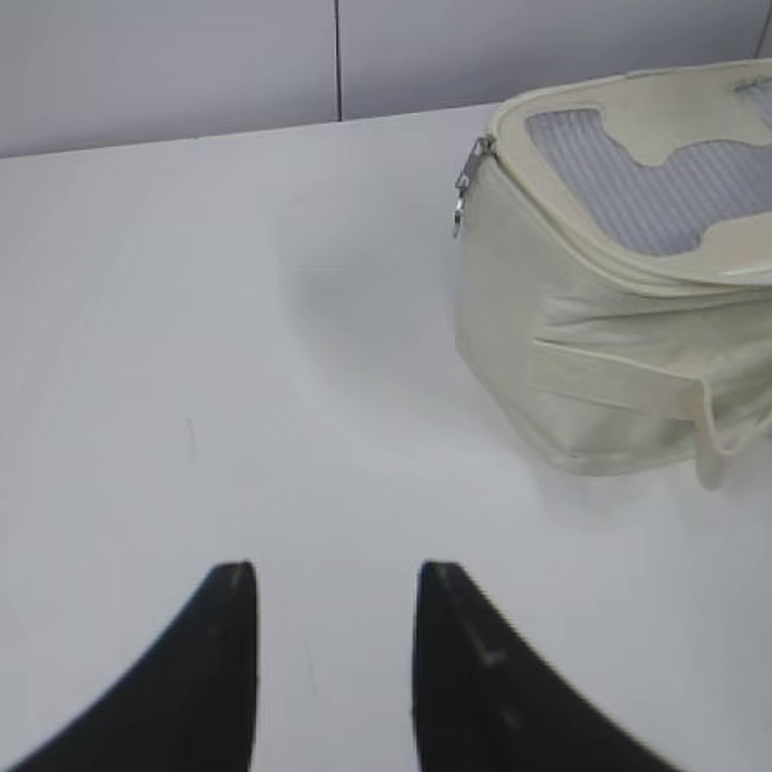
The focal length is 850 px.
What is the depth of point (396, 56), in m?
0.70
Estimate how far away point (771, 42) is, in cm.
74.1
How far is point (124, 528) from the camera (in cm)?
43.2
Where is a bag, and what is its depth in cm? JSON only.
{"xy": [663, 281], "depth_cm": 34.8}
